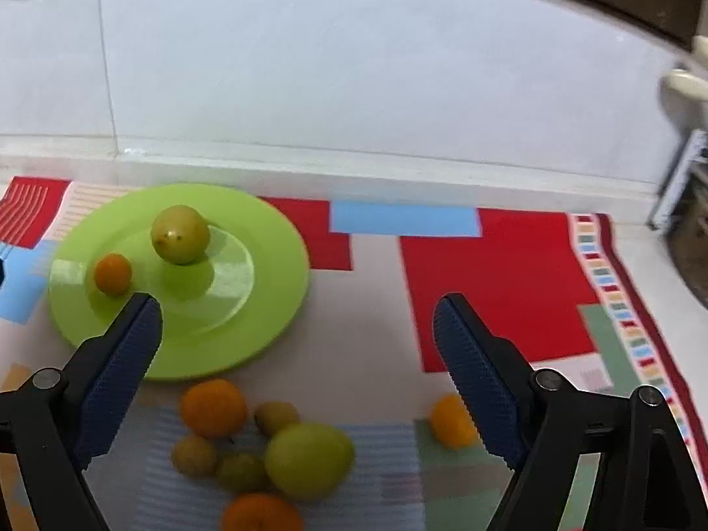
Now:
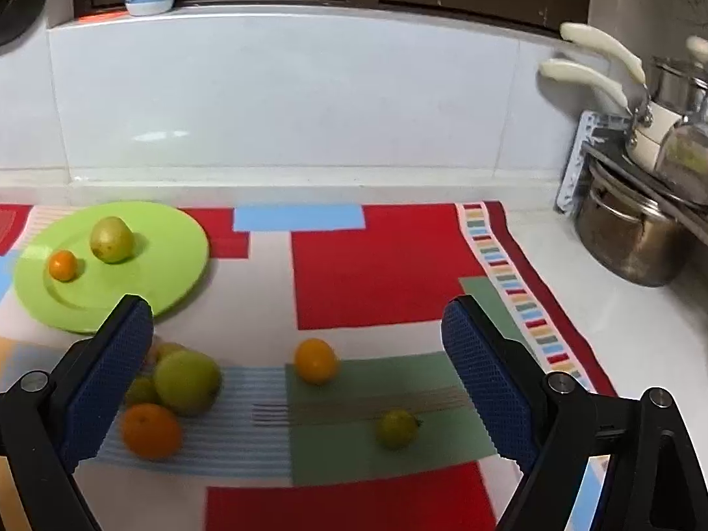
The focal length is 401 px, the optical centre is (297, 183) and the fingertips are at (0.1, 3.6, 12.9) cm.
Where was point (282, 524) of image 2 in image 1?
out of view
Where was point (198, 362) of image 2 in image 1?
[322, 439]
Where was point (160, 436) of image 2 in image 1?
out of view
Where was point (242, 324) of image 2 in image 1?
[357, 364]
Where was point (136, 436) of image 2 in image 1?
out of view
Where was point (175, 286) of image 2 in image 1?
[273, 311]
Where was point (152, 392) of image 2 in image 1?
[262, 477]
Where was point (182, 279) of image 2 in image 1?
[279, 298]
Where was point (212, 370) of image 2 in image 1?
[340, 448]
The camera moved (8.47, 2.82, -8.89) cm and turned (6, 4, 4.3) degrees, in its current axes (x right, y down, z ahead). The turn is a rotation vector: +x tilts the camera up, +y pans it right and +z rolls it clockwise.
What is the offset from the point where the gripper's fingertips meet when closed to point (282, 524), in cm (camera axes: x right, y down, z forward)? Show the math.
Same point in image 1: out of view, so can't triangulate
Estimated depth ≈ 18.1 cm
Right of the camera ≈ -0.9 cm
Down from the camera ≈ 21.1 cm
From the fingertips = (right, down, depth) - fingertips = (-0.9, 21.1, 18.1) - (0.1, 3.6, 12.9) = (-1.0, 17.5, 5.2) cm
Between the fingers? no
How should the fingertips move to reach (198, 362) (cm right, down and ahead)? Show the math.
Same point in image 1: (322, 439)
Lens distortion: too large to triangulate
Estimated depth ≈ 24.9 cm
Right of the camera ≈ -6.8 cm
Down from the camera ≈ 12.2 cm
From the fingertips = (right, down, depth) - fingertips = (-6.8, 12.2, 24.9) - (0.1, 3.6, 12.9) = (-6.9, 8.6, 12.0) cm
Between the fingers? no
